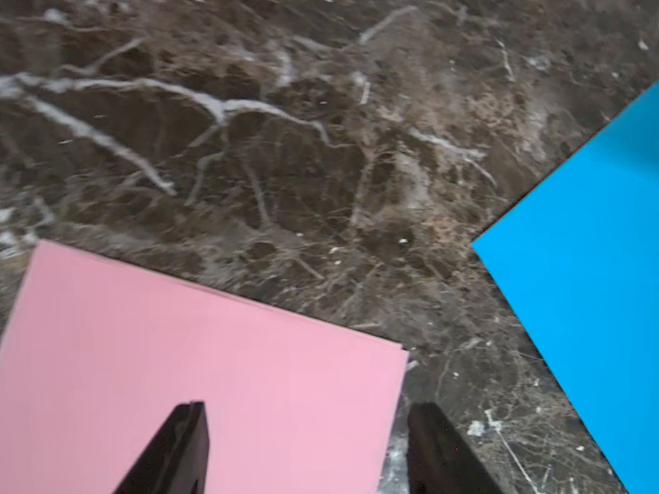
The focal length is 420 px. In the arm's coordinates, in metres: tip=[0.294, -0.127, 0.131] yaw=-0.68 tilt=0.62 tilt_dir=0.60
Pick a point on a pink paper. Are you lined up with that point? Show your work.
Pink paper: pixel (125, 343)
Spot straight below the gripper: (256, 321)
Gap right in the picture: about -0.063 m
Gap up in the picture: about -0.008 m
Picture right, in the arm's axes = (cos(yaw), sin(yaw)) = (cos(-0.68), sin(-0.68)) = (0.778, -0.629)
Picture up, in the arm's axes = (-sin(yaw), cos(yaw)) = (0.629, 0.778)
Move = gap right * picture right + gap up * picture up = -0.063 * (0.778, -0.629) + (-0.008) * (0.629, 0.778) = (-0.054, 0.033) m
New position = tip + move = (0.294, -0.127) + (-0.054, 0.033) = (0.240, -0.094) m
Distance to move = sqrt((-0.054)^2 + 0.033^2) = 0.063 m
Lined up (within 0.02 m)? 0.063 >= 0.02, so no
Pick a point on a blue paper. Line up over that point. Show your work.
Blue paper: pixel (586, 254)
Spot straight below the gripper: (256, 321)
Gap right in the picture: about 0.199 m
Gap up in the picture: about 0.029 m
Picture right, in the arm's axes = (cos(yaw), sin(yaw)) = (cos(-0.68), sin(-0.68)) = (0.778, -0.629)
Picture up, in the arm's axes = (-sin(yaw), cos(yaw)) = (0.629, 0.778)
Move = gap right * picture right + gap up * picture up = 0.199 * (0.778, -0.629) + 0.029 * (0.629, 0.778) = (0.173, -0.103) m
New position = tip + move = (0.294, -0.127) + (0.173, -0.103) = (0.467, -0.230) m
Distance to move = sqrt(0.173^2 + (-0.103)^2) = 0.201 m
Lined up already (within 0.02 m)? 0.201 >= 0.02, so no
